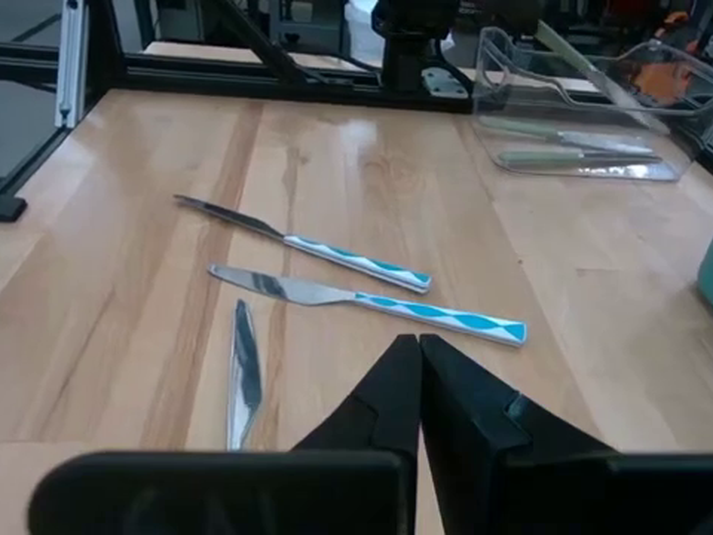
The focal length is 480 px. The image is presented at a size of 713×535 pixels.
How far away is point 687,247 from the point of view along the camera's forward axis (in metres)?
0.436

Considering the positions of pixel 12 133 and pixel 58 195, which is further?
pixel 12 133

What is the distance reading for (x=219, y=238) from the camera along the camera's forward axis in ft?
1.255

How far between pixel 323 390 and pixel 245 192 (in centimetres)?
22.1

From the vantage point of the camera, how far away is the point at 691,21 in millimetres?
2772

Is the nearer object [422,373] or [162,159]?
[422,373]

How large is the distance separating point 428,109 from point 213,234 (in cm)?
35.8

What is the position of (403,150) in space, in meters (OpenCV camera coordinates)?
(0.052, -0.128, 0.528)

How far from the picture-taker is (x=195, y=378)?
0.928ft

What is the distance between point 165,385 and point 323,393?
9.0 centimetres

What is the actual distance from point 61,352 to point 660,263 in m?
0.464

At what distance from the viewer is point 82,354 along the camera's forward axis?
288mm

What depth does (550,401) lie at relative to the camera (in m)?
0.292

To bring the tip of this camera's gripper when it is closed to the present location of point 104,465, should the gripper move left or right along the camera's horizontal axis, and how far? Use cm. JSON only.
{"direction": "left", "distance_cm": 3.2}

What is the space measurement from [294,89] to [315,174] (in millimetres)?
183

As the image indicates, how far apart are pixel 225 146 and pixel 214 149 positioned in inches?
0.44

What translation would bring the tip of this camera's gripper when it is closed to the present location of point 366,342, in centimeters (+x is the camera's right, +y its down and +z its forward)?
(-0.7, 3.0, 20.6)

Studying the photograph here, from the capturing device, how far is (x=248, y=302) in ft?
1.093

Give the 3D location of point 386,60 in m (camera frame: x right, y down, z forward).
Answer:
(0.038, -0.258, 0.598)

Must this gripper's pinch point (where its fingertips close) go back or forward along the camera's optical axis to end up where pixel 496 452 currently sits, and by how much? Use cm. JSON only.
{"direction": "back", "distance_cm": 5.1}

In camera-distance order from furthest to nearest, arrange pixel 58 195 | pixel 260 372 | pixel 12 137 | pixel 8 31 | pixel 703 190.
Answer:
1. pixel 8 31
2. pixel 12 137
3. pixel 703 190
4. pixel 58 195
5. pixel 260 372

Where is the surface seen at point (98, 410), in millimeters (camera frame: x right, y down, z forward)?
(-139, 78, 261)

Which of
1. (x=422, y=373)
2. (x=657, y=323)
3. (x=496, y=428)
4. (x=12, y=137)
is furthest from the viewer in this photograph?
(x=12, y=137)

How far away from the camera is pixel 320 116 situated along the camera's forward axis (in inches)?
22.66

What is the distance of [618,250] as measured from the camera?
0.423 m

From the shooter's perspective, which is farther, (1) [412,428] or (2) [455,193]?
(2) [455,193]

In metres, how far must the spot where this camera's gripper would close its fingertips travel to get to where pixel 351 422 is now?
0.046
